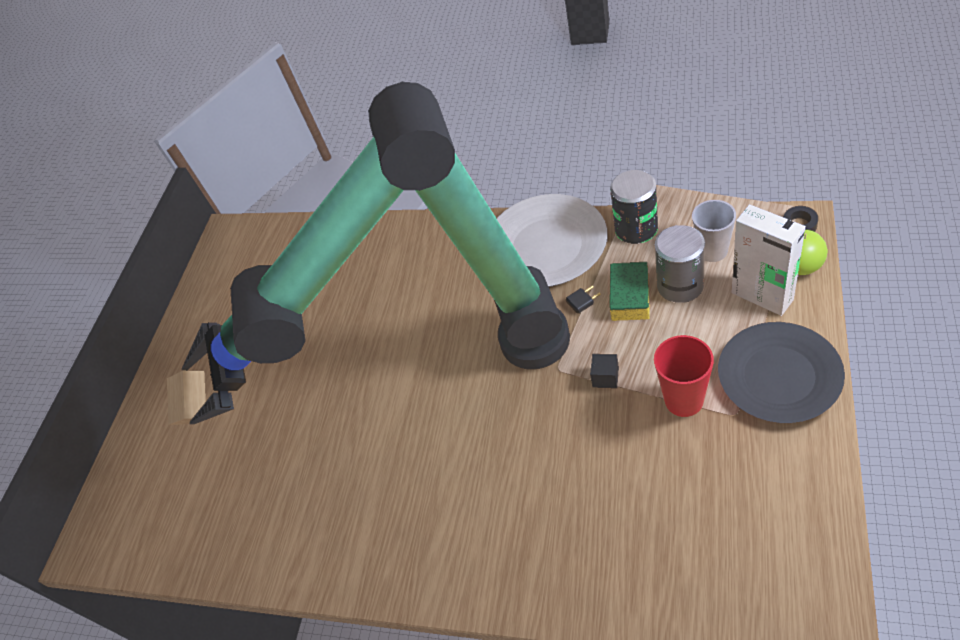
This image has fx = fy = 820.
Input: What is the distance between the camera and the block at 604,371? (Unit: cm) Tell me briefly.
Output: 122cm or so.
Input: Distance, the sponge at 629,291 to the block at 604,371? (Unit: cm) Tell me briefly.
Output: Approximately 15cm.
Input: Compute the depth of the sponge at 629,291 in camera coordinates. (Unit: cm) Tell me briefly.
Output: 130cm, roughly.
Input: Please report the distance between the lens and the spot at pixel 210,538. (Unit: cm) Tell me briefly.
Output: Approximately 123cm.
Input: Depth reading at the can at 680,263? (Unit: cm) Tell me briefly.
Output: It's roughly 122cm from the lens.
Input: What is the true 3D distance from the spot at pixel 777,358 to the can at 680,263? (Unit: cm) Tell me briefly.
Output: I get 20cm.
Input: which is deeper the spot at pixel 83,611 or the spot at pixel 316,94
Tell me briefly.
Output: The spot at pixel 316,94, it's more distant.
